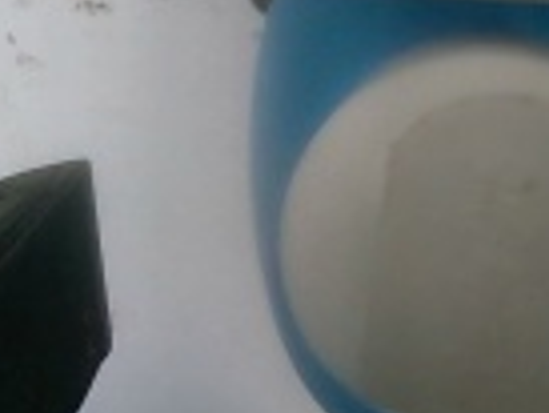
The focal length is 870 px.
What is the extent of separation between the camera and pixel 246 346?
38.4 centimetres

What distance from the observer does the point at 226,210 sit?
369 mm

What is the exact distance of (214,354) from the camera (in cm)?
38.7

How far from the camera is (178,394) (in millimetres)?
395

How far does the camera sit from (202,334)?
0.39 metres

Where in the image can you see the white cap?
(490, 246)

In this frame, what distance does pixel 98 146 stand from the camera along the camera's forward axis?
1.222 feet

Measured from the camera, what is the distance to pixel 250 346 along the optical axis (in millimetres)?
383
